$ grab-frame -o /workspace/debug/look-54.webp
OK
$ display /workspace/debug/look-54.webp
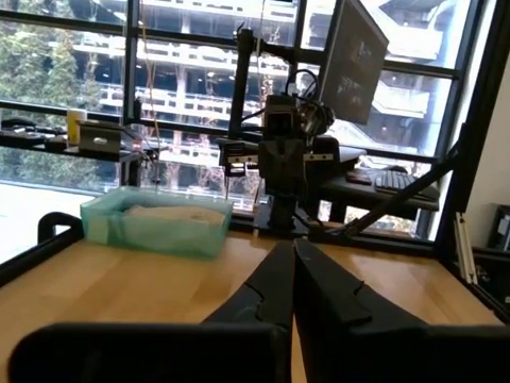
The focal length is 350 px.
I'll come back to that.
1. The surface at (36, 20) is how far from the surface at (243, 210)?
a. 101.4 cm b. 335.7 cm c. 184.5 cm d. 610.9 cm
b
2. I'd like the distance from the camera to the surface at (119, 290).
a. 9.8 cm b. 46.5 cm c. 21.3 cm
b
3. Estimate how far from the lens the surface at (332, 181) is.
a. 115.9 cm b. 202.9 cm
a
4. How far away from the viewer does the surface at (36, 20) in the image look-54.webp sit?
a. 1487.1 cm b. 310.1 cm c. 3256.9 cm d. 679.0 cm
b
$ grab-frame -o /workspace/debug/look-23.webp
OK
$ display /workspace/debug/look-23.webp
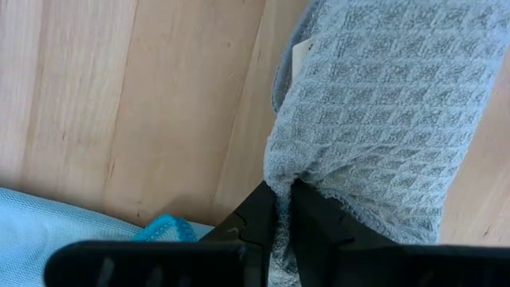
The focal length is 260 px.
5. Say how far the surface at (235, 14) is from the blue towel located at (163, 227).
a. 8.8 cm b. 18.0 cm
a
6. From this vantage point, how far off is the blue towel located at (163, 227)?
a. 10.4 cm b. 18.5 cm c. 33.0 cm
a
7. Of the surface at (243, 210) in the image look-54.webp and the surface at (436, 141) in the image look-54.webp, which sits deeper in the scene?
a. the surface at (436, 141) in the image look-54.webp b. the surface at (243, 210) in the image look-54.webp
a
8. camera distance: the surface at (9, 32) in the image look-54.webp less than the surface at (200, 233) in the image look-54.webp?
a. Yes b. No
b
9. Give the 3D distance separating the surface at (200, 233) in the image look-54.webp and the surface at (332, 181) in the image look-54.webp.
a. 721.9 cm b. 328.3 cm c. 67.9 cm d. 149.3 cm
c
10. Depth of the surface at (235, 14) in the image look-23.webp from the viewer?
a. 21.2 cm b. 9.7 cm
b
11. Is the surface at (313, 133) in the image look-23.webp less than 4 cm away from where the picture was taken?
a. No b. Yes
a
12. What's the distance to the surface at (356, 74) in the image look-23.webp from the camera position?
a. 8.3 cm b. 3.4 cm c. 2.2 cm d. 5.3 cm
a
